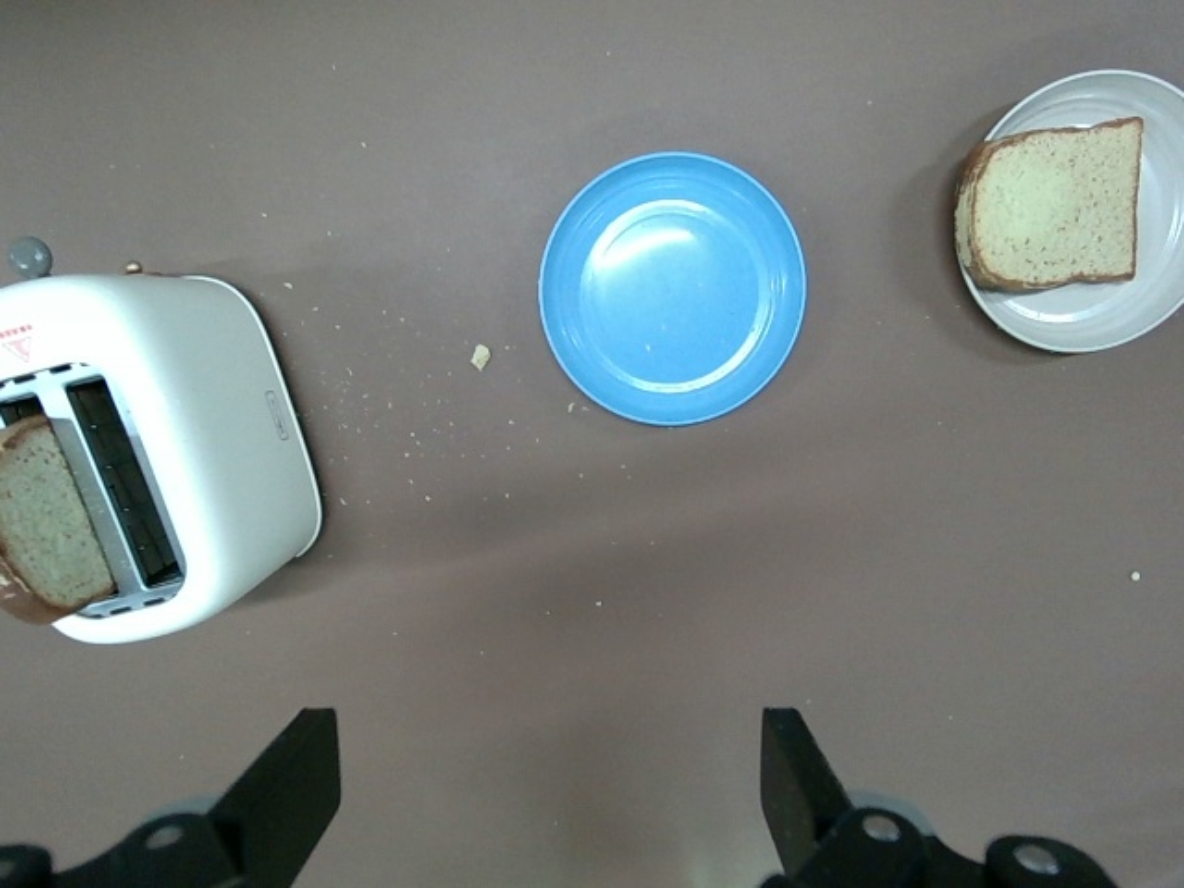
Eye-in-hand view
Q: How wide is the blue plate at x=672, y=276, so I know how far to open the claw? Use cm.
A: 19.8 cm
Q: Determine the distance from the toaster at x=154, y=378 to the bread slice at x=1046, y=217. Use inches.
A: 23.7 in
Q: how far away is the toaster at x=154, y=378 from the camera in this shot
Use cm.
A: 41.2 cm
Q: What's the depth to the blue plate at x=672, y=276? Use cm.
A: 54.6 cm
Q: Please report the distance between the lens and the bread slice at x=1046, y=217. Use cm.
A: 51.3 cm
